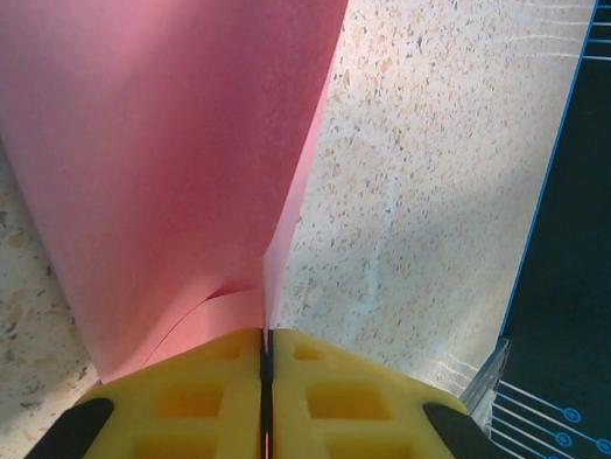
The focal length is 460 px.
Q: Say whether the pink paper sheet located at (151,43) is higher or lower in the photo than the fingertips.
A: Higher.
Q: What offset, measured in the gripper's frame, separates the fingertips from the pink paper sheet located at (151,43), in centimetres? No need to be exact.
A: Left 2 cm, then up 6 cm, then forward 3 cm.
